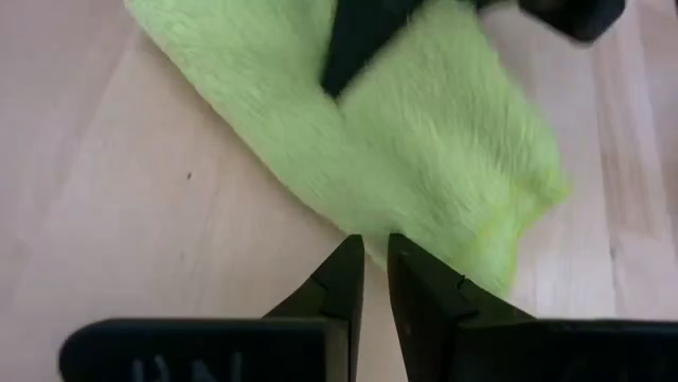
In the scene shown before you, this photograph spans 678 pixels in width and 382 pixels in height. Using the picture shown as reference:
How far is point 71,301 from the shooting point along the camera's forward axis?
0.10m

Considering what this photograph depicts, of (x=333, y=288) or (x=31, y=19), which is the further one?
(x=31, y=19)

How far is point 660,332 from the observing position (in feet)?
0.11

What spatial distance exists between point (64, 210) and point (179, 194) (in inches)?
1.32

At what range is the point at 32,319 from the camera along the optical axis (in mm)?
97

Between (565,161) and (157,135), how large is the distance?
0.19m

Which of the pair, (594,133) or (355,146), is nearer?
(355,146)

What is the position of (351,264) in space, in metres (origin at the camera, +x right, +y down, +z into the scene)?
(0.002, 0.017, 0.082)

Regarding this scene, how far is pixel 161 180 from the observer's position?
11.7 centimetres

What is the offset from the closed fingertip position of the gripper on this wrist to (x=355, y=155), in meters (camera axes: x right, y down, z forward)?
(-0.005, -0.033, 0.009)

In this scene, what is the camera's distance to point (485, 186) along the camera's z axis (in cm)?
11.7

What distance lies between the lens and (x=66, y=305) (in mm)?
100

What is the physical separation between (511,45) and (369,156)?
133 millimetres

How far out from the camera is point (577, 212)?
6.74 inches

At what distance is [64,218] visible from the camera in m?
0.10

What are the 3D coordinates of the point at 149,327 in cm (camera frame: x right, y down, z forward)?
(-2.0, 1.4, 3.6)

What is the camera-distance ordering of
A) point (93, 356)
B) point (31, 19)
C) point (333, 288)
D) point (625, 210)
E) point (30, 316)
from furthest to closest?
point (625, 210)
point (31, 19)
point (30, 316)
point (333, 288)
point (93, 356)

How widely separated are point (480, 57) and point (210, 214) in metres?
0.11

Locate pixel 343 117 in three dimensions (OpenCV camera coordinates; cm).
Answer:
(0.1, -2.7, 12.0)

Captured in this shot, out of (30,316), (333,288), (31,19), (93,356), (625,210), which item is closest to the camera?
(93,356)

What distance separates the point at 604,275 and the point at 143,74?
0.22 meters

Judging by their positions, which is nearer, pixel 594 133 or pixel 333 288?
pixel 333 288

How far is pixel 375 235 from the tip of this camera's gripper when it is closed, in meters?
0.01

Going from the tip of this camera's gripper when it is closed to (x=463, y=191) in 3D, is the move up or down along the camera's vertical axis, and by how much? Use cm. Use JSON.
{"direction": "up", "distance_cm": 2.0}

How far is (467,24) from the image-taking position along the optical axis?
0.12 meters

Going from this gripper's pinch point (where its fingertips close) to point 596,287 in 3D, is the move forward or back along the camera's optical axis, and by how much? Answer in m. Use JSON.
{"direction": "forward", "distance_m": 0.052}

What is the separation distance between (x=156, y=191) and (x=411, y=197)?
0.283 feet
